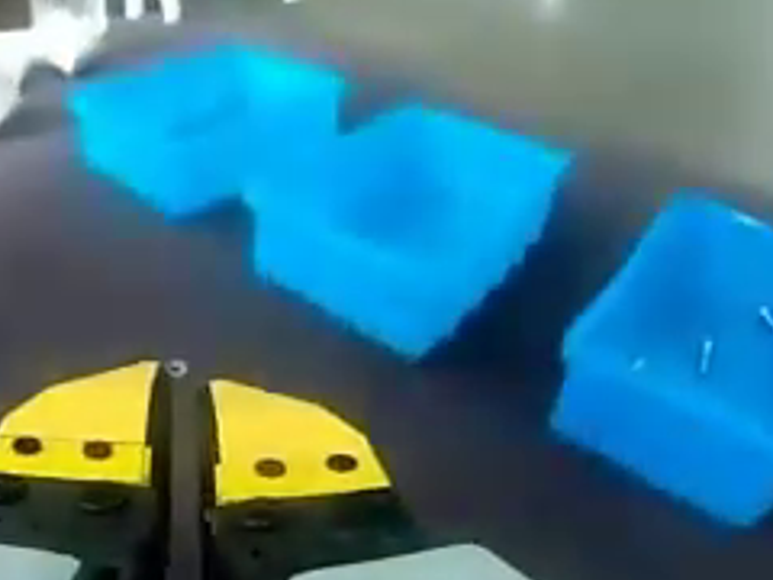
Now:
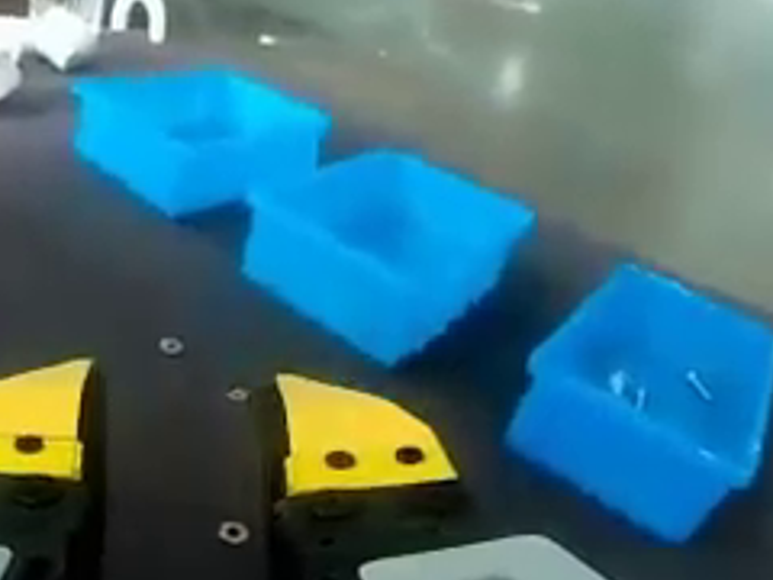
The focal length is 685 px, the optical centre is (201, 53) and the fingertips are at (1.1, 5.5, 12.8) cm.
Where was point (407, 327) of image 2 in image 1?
[434, 310]
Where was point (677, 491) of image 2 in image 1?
[738, 475]
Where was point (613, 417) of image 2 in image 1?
[660, 399]
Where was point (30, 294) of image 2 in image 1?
[44, 322]
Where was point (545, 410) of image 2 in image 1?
[587, 397]
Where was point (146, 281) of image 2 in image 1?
[160, 292]
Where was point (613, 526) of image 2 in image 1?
[671, 514]
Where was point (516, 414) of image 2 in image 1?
[558, 402]
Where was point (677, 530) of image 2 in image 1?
[744, 513]
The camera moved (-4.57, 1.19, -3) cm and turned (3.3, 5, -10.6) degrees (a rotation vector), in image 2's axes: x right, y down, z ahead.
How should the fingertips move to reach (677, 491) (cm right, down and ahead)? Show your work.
In image 1: (738, 475)
Lens distortion: too large to triangulate
Depth ≈ 18.5 cm
Right of the camera ≈ 19.5 cm
Down from the camera ≈ 18.0 cm
From the fingertips = (right, down, depth) - fingertips = (19.5, 18.0, 18.5) - (1.1, 5.5, 12.8) = (18.4, 12.5, 5.7) cm
Is that point where the fingertips would close? no
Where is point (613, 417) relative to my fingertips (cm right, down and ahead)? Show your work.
In image 1: (660, 399)
Lens distortion: too large to triangulate
Depth ≈ 21.5 cm
Right of the camera ≈ 17.0 cm
Down from the camera ≈ 15.0 cm
From the fingertips = (right, down, depth) - fingertips = (17.0, 15.0, 21.5) - (1.1, 5.5, 12.8) = (15.9, 9.5, 8.7) cm
Is that point where the fingertips would close? no
